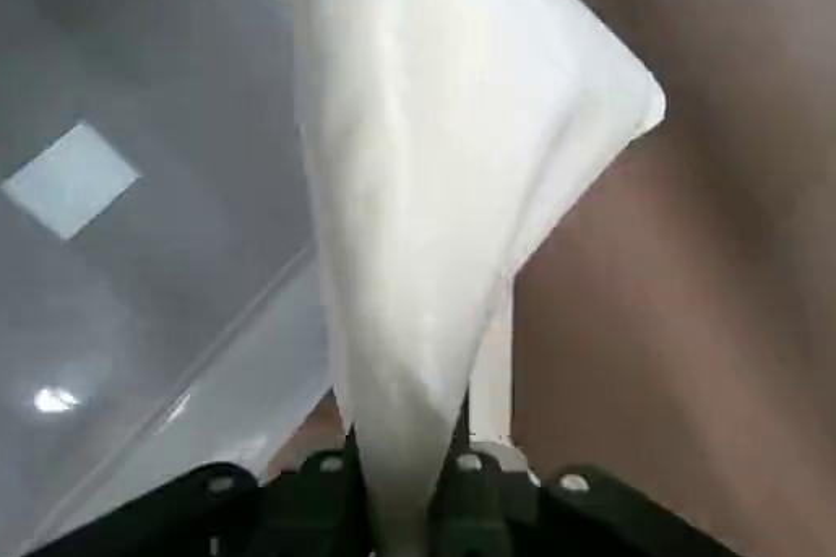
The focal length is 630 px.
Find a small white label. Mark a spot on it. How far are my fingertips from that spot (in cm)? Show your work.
Where the fingertips would meet: pixel (419, 414), depth ~ 15.6 cm
Small white label: pixel (72, 179), depth ~ 29.5 cm
Ahead = object depth - fingertip depth = 29.5 - 15.6 = 13.9 cm
Right of the fingertips ~ -17.1 cm
Down from the fingertips ~ -6.5 cm
Straight-line distance = sqrt(ahead**2 + right**2 + down**2) = sqrt(13.9**2 + (-17.1)**2 + (-6.5)**2) = 23.0 cm
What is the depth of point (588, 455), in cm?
47.8
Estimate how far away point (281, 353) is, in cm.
35.1
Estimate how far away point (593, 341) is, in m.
0.477
